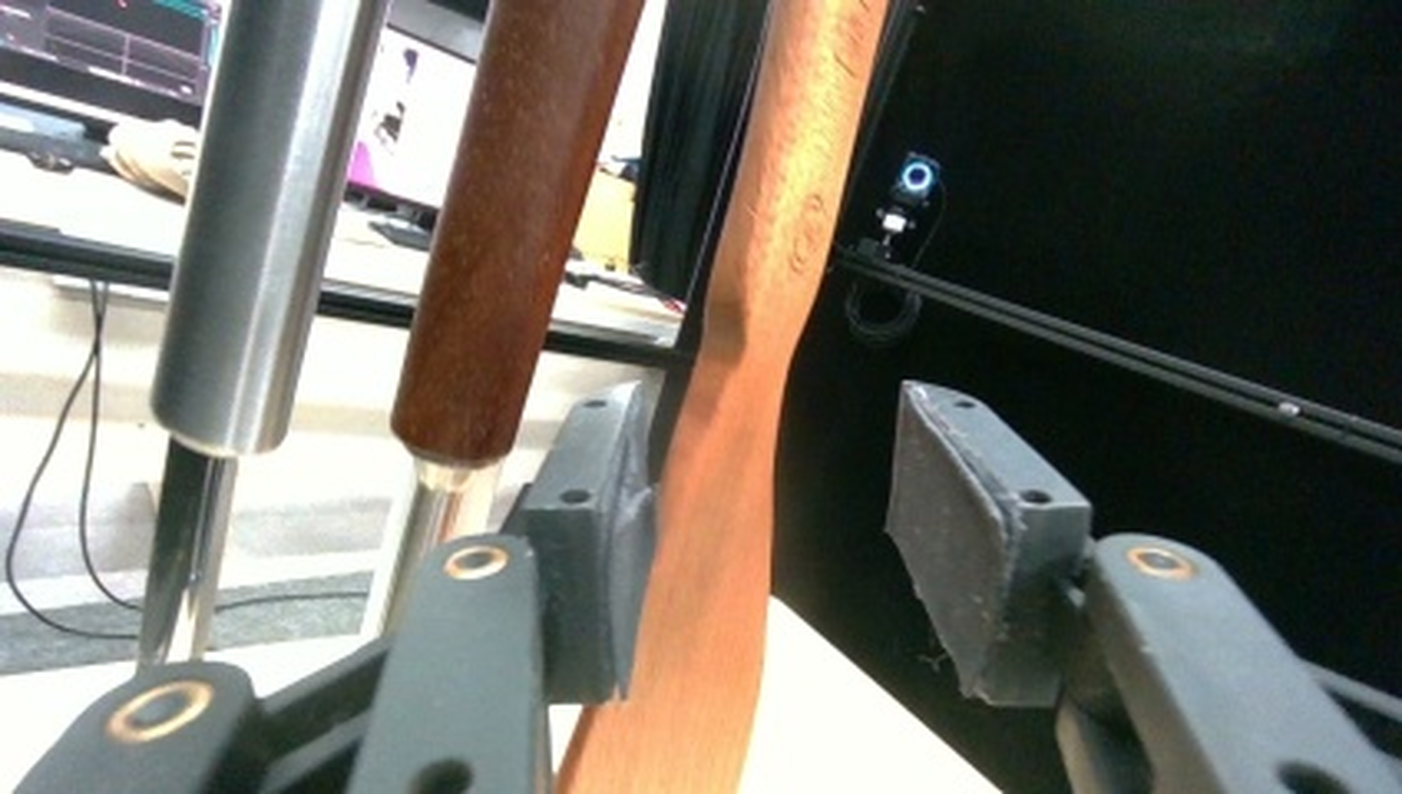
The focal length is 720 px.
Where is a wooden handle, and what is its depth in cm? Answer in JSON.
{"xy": [557, 41], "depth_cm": 8.3}
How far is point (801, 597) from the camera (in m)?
1.555
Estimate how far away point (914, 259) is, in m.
1.391
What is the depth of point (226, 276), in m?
0.094
